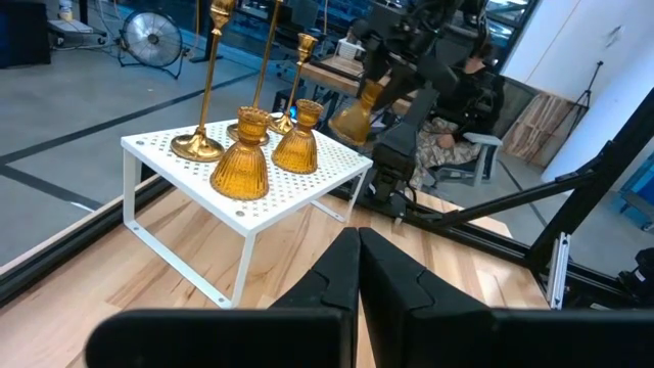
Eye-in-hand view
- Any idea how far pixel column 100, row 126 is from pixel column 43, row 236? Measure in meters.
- Roughly 1.2 m
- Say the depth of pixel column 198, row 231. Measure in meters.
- Roughly 0.5 m
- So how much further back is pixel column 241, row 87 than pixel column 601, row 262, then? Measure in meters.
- Roughly 1.1 m
